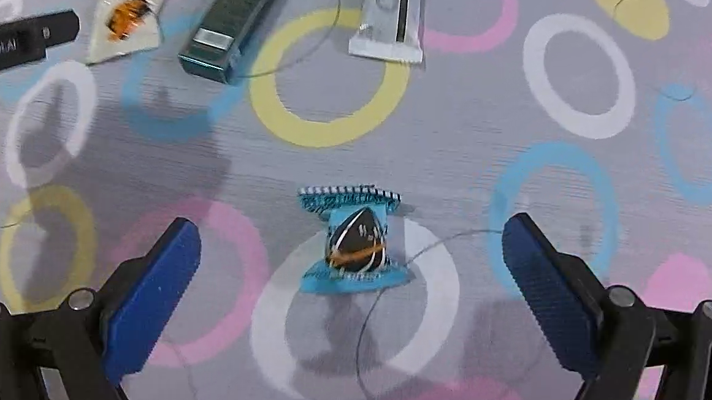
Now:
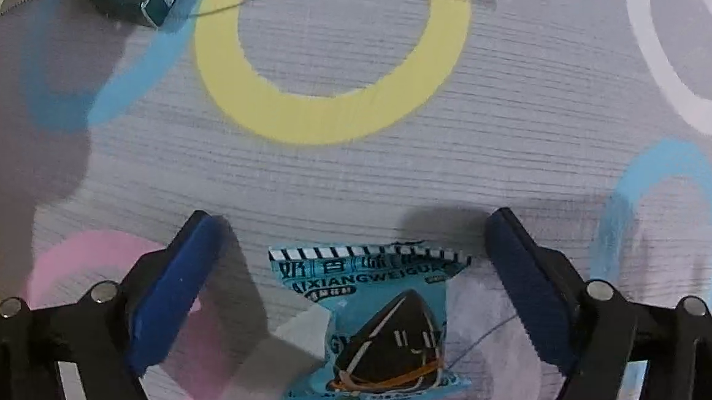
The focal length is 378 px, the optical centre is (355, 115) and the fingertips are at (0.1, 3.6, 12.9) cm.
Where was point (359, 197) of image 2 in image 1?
[345, 173]
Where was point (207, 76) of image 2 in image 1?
[258, 110]
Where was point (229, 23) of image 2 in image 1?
[270, 81]
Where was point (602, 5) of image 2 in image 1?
[502, 58]
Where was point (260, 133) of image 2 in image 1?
[290, 141]
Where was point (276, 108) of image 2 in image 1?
[298, 128]
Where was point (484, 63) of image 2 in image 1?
[416, 100]
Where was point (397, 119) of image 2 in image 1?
[365, 132]
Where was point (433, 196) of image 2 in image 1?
[385, 174]
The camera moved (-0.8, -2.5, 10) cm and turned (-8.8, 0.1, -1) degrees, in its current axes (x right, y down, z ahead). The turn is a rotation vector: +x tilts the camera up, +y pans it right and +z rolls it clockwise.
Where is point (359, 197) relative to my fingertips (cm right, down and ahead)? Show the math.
Same point in image 1: (345, 173)
Lens distortion: small
Corrected for the turn = (345, 173) rotated by (8.8, -0.1, 1) degrees = (344, 114)
Parallax in y = 114 - 197 = -83 px
Pixels from centre = 114 - 115 = -1 px
Depth = (focal length * move down - pixels from centre * move ahead) / parallax = (378 * (-2.5) - (-1) * 10) / (-83) = (-945 - (-10)) / (-83) = -935 / (-83) = 11.3 cm
Right of the camera = (x - centre x) * depth / focal length = (359 - 355) * 11.3 / 378 = 0.1 cm
Down from the camera = (y - centre y) * depth / focal length = (197 - 115) * 11.3 / 378 = 2.5 cm
Offset = (right, down, depth) - fingertips = (0.1, 2.5, 11.3) - (0.1, 3.6, 12.9) = (0.0, -1.1, -1.6) cm
Would closing now pinch that exact spot? maybe
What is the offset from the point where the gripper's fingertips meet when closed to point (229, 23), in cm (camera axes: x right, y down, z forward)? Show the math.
Same point in image 1: (270, 81)
Lens distortion: too large to triangulate
Estimated depth: about 12.9 cm
Right of the camera: about -4.6 cm
Down from the camera: about -3.3 cm
Offset = (right, down, depth) - fingertips = (-4.6, -3.3, 12.9) - (0.1, 3.6, 12.9) = (-4.7, -6.9, 0.0) cm
Would closing now pinch that exact spot? no
